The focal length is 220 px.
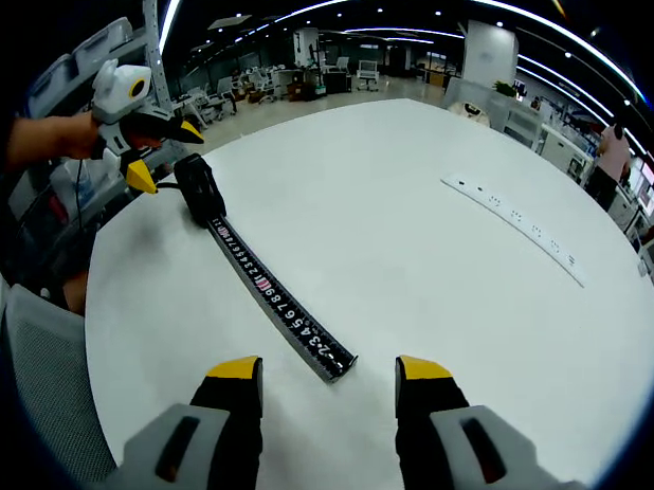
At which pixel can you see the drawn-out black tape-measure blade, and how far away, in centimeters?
[280, 302], 17.6 centimeters

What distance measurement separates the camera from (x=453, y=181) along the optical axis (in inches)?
12.16

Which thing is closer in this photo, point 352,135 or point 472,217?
point 472,217

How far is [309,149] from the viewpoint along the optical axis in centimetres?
39.4

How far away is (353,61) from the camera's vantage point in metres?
4.49

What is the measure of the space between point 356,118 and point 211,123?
4402 millimetres

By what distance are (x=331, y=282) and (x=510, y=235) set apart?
9.76 inches

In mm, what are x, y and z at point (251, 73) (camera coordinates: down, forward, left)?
(-4144, 3999, 1841)

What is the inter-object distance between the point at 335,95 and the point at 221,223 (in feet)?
16.48

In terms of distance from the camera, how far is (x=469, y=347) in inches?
5.75

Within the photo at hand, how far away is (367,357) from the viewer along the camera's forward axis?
0.503 ft

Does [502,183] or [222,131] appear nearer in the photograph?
[502,183]

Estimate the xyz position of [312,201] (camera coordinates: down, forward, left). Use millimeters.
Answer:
(-56, 283, 18)

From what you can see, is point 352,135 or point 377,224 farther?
point 352,135

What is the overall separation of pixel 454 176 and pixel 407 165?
0.08m

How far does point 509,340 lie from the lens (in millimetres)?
142

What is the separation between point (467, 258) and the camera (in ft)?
0.68

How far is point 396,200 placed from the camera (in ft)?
0.91
